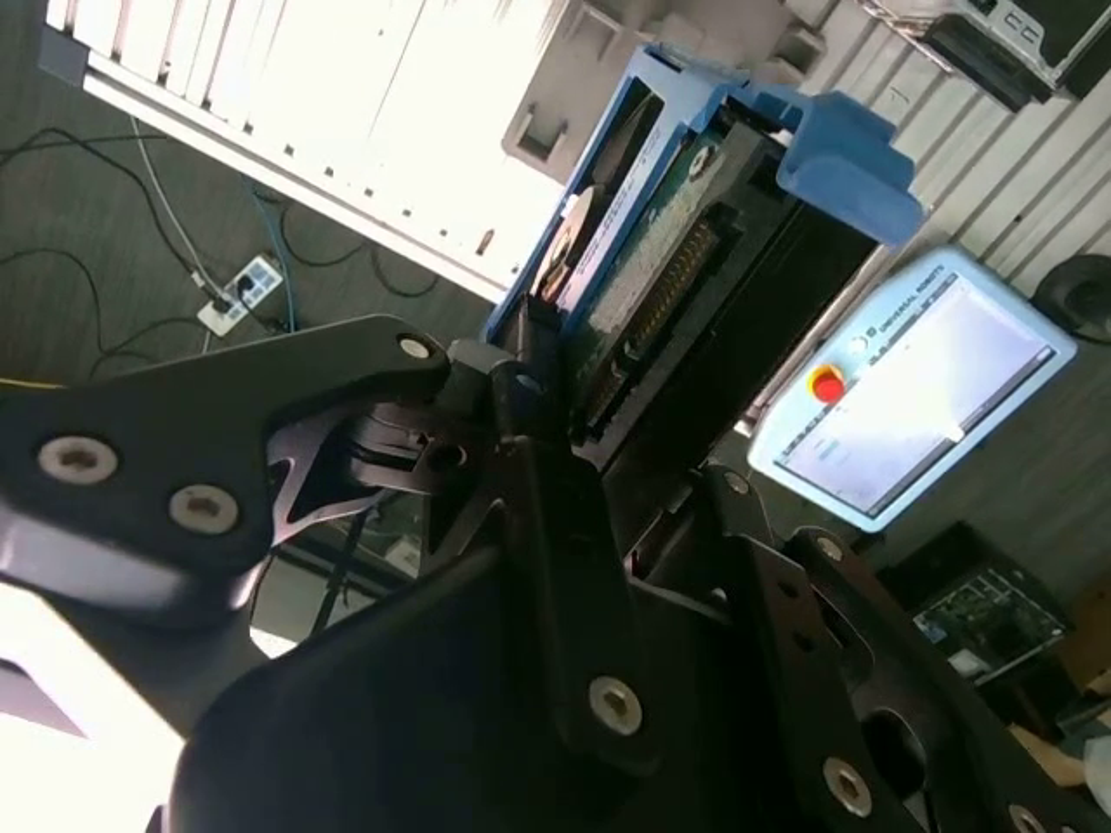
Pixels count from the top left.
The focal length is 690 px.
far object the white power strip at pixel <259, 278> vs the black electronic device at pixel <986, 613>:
the black electronic device
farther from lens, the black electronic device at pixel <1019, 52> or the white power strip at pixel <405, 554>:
the white power strip
